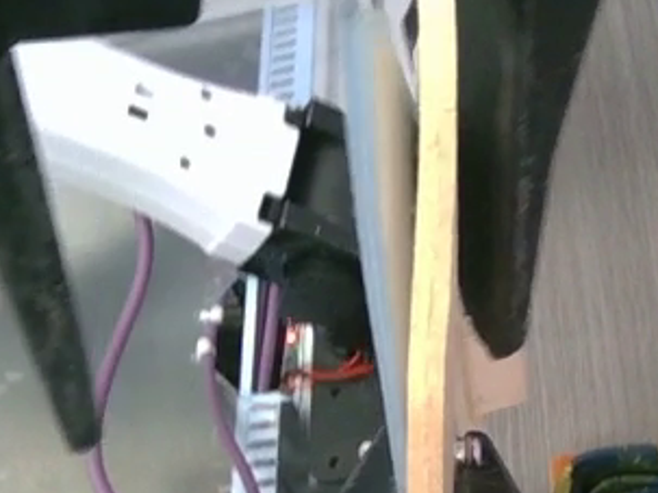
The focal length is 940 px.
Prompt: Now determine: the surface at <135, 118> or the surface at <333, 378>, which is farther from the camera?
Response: the surface at <333, 378>

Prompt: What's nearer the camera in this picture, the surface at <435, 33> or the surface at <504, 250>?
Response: the surface at <435, 33>

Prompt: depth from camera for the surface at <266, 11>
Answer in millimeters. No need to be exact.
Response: 693 mm

